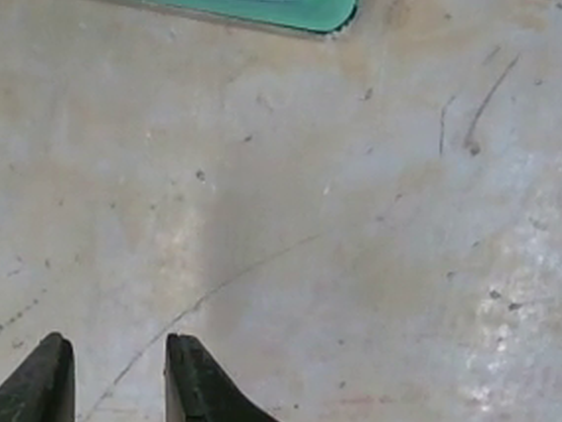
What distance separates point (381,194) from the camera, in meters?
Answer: I'd say 0.219 meters.
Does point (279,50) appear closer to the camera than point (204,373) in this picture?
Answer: No.
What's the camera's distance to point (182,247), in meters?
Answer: Point (182,247) sits about 0.224 meters away.
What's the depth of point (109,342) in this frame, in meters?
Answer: 0.228 meters.
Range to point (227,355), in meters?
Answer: Estimated at 0.227 meters.
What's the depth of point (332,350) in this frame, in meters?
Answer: Looks like 0.224 meters.
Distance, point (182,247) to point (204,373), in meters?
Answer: ~0.109 meters
